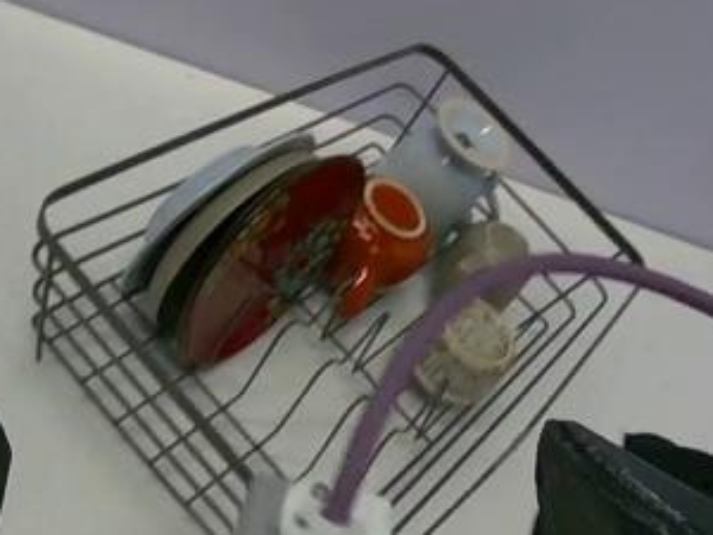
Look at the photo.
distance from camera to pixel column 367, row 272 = 623 millimeters
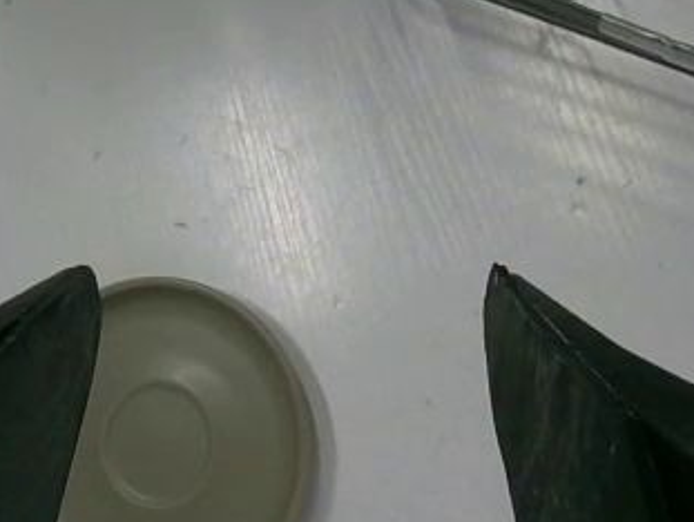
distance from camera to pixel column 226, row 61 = 413 millimeters
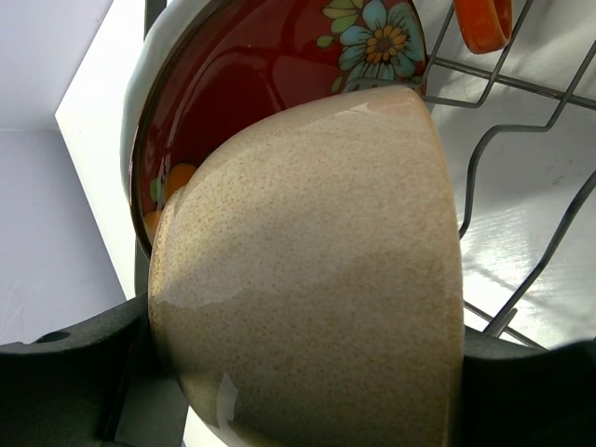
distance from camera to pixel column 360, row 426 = 65 millimeters
